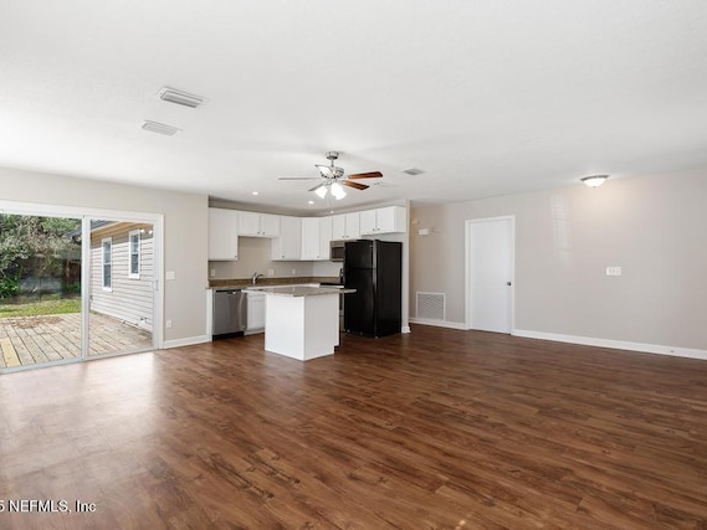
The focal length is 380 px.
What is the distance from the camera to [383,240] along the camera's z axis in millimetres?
7202

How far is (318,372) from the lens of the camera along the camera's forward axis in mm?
4427

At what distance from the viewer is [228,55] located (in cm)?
219

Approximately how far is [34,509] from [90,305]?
376 cm

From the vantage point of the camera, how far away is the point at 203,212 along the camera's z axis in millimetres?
6305

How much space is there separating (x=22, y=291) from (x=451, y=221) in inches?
267

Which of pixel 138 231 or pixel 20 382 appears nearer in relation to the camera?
pixel 20 382

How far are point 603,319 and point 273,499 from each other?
219 inches

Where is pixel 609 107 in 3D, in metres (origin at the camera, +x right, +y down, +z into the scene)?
(1.97, -1.21, 2.88)

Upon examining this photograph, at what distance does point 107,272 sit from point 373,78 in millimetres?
4817

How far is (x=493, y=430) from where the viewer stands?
2.93m

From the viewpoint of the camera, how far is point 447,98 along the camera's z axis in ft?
9.02

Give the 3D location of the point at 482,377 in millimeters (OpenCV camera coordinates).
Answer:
(1461, 1277, 4244)

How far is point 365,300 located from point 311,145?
11.4ft

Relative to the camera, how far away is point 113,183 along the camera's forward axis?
5.31 m

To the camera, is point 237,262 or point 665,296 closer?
point 665,296

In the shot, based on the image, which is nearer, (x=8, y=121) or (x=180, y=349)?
(x=8, y=121)

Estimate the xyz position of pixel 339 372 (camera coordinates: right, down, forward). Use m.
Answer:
(-0.16, 1.28, 4.44)

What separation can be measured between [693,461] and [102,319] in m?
6.45

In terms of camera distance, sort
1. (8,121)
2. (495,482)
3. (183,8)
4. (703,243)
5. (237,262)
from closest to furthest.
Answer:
(183,8) → (495,482) → (8,121) → (703,243) → (237,262)

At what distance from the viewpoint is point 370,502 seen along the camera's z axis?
2059mm

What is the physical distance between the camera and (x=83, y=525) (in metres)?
1.87

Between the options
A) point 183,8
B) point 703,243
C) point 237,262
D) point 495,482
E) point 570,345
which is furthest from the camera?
point 237,262
